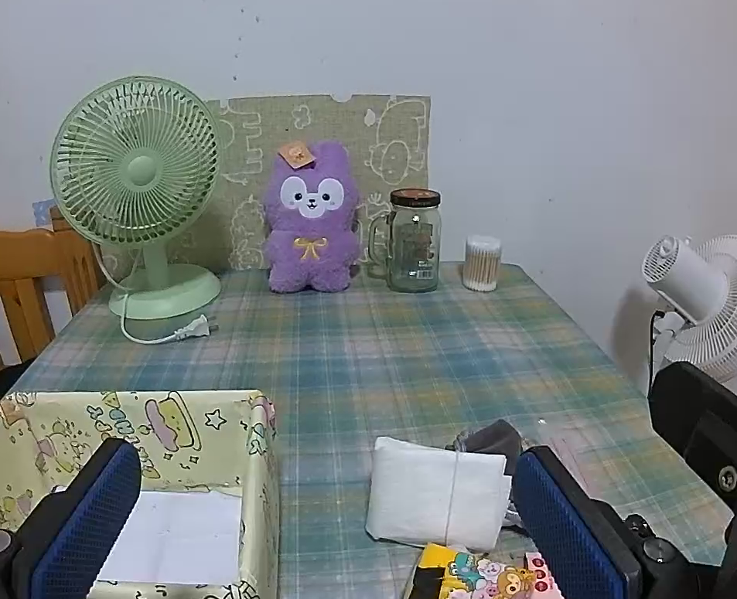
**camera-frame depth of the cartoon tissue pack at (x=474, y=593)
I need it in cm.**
23.5 centimetres.

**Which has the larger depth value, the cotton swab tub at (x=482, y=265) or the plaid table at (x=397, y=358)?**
The cotton swab tub.

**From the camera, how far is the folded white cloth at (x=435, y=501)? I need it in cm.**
28.1 centimetres.

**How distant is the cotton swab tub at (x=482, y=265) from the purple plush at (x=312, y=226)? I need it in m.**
0.253 metres.

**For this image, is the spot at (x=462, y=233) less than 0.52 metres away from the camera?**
No.

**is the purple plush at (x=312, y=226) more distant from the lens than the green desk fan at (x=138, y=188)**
Yes.

